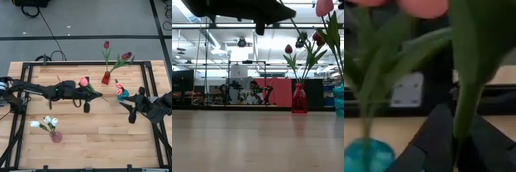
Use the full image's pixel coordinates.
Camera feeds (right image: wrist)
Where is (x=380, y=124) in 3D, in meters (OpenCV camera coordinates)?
(-0.084, 0.064, 0.523)

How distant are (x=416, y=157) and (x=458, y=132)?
0.064ft

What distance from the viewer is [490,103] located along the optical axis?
537 millimetres

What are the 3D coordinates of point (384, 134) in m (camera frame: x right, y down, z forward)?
(-0.074, 0.078, 0.502)

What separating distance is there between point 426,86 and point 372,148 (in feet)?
0.686

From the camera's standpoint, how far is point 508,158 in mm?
69

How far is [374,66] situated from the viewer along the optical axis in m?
0.226

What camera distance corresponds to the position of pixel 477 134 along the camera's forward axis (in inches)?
3.29

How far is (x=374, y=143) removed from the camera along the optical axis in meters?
0.350

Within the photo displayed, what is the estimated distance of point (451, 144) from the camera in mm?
78

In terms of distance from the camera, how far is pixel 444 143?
0.252 feet

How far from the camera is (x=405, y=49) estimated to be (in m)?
0.222

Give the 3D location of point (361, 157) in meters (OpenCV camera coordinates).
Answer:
(-0.074, 0.077, 0.336)

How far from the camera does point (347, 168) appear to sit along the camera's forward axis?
335mm

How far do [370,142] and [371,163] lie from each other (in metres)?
0.022
